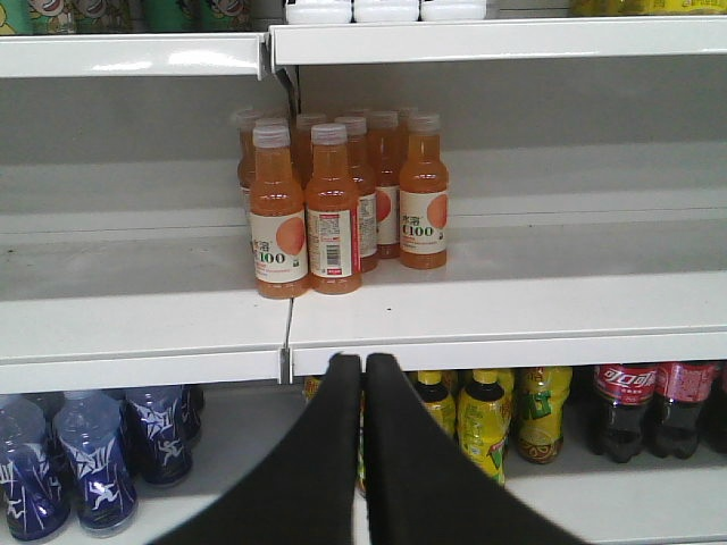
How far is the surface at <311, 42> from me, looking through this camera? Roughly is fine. 45 centimeters.
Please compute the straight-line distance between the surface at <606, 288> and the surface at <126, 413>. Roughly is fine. 62 centimeters.
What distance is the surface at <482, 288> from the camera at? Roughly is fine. 68 centimeters.
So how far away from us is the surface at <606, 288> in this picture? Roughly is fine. 67 centimeters.
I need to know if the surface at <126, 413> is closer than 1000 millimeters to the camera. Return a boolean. True
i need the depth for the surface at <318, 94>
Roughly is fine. 82 centimeters.
